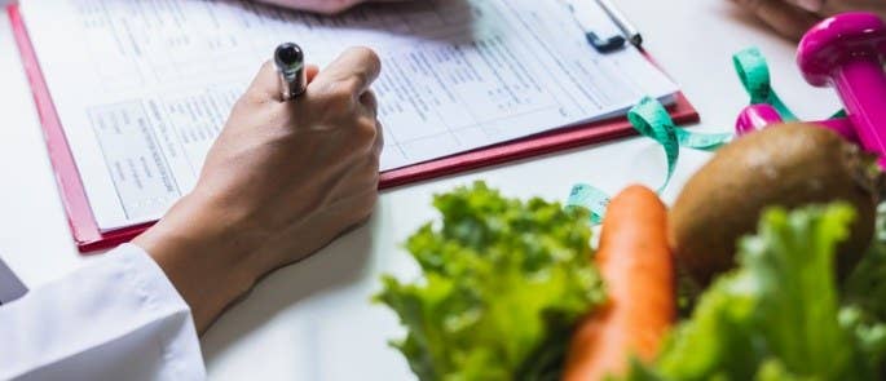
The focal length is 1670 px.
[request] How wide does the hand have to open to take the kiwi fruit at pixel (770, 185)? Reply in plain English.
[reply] My estimate is 5.6 cm.
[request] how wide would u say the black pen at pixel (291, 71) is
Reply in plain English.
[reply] Roughly 1.2 cm.
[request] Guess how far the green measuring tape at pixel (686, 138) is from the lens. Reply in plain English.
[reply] The camera is 79.8 cm from the green measuring tape at pixel (686, 138).
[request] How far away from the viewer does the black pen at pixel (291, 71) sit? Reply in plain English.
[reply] Somewhere near 72.9 cm.
